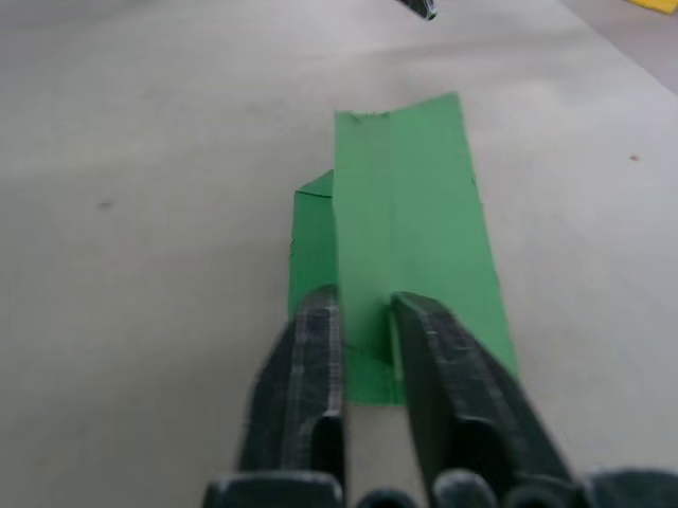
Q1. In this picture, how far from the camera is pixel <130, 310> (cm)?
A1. 12.0

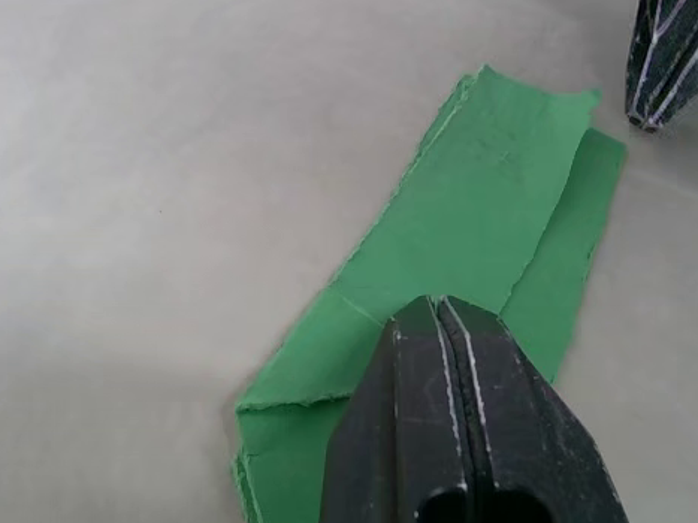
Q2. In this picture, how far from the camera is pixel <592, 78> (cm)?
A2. 14.2

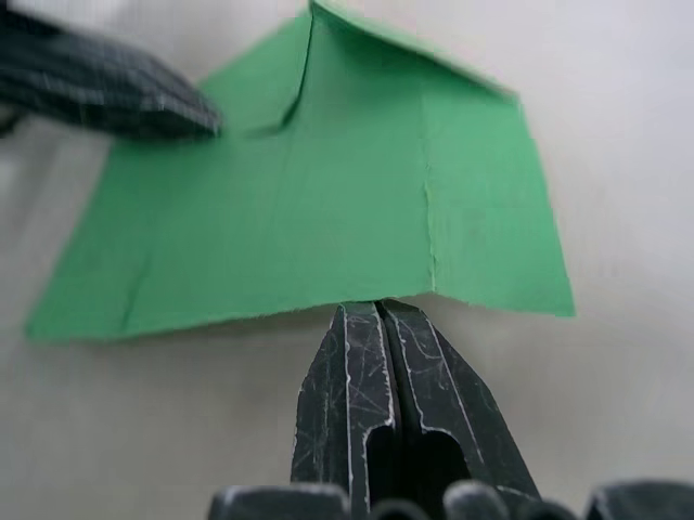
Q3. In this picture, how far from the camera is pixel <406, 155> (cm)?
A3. 11.1

